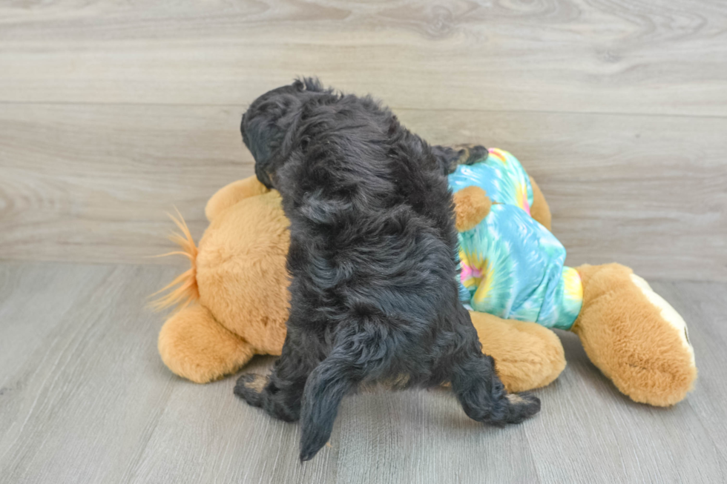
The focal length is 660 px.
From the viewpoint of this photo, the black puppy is 43.3 cm away.
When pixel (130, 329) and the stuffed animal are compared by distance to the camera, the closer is the stuffed animal.
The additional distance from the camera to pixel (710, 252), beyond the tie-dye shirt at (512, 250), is 16.0 cm.
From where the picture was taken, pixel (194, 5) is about 61.6 cm away.
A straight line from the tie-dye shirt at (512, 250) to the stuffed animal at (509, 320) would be 6.0 cm long.
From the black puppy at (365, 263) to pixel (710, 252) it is 44.5 cm.
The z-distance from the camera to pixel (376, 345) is 42.1 cm.
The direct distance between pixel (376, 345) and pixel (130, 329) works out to 31.9 cm.
